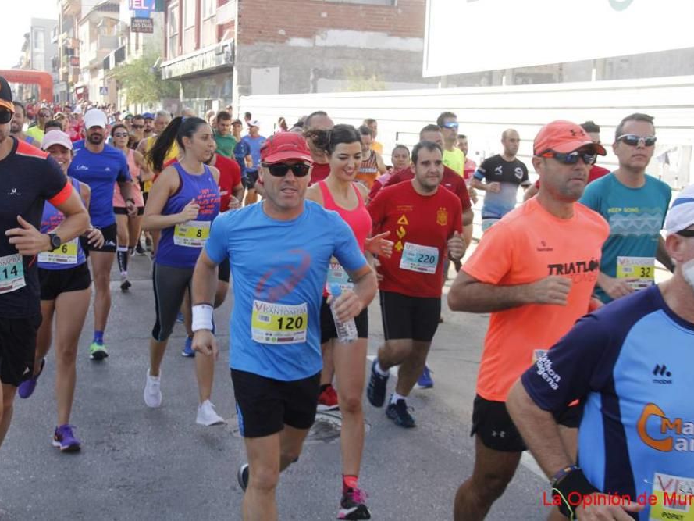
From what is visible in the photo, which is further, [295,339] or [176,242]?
[176,242]

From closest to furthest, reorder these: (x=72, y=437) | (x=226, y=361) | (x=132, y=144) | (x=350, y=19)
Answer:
(x=72, y=437) → (x=226, y=361) → (x=132, y=144) → (x=350, y=19)

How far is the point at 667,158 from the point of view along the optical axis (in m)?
11.0

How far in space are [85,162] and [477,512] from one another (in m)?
5.86

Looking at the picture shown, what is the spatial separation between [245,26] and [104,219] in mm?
24746

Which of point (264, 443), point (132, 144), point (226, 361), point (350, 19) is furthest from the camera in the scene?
point (350, 19)

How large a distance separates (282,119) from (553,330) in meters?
14.0

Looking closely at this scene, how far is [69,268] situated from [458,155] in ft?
22.5

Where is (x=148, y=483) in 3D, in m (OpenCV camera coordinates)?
(-1.14, 1.28, 4.71)

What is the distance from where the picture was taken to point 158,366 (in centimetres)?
595

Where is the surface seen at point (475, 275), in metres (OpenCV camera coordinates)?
(0.53, 0.06, 3.40)

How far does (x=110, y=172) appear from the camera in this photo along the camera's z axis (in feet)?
26.4

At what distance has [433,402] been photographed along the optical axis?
634cm

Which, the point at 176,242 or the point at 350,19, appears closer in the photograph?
the point at 176,242

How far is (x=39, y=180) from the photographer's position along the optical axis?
410 centimetres

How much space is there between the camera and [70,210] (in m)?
4.39

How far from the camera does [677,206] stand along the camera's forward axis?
2166 mm

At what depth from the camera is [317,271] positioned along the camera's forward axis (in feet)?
12.3

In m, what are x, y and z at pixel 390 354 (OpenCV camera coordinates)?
(0.30, 0.64, 5.62)

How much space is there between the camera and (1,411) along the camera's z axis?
3.88m

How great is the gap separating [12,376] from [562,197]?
280cm

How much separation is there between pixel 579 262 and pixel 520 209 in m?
0.34

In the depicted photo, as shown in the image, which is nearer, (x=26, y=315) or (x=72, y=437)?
(x=26, y=315)
